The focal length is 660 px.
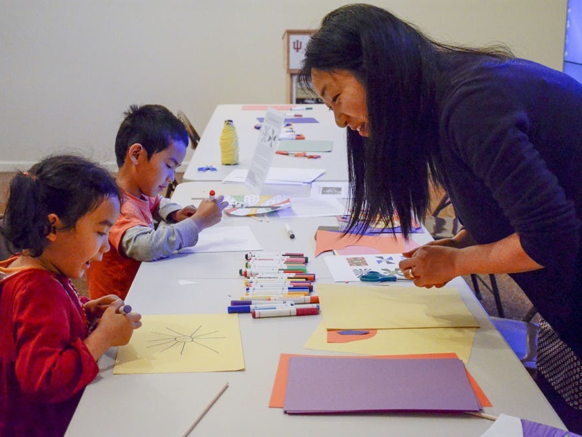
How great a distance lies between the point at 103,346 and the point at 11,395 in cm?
22

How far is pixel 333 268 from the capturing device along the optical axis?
64.7 inches

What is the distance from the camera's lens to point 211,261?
5.60ft

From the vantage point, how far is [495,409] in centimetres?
105

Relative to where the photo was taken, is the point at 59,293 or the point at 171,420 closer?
the point at 171,420

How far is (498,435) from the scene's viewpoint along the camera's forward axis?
0.97 metres

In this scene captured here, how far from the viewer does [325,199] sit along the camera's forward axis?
2.25 m

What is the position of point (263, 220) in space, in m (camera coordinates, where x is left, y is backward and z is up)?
(0.08, -2.04, -0.01)

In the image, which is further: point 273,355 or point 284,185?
point 284,185

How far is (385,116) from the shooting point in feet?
3.85

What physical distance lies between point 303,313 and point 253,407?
0.35 metres

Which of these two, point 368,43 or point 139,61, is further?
point 139,61

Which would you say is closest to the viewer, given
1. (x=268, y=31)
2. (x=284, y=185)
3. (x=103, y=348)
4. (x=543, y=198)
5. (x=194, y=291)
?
(x=543, y=198)

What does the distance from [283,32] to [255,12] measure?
25cm

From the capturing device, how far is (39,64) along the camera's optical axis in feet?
16.6

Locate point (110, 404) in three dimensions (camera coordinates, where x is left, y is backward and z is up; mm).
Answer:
(291, -1067, -299)

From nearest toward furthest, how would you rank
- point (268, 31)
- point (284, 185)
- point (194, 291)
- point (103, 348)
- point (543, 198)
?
point (543, 198)
point (103, 348)
point (194, 291)
point (284, 185)
point (268, 31)

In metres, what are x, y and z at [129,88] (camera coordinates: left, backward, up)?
(1.25, -5.12, 1.00)

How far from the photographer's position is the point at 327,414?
104cm

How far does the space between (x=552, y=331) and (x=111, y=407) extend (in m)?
0.85

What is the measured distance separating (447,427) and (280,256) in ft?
2.52

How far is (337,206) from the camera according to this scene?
2.17 meters

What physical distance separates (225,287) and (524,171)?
0.77 m
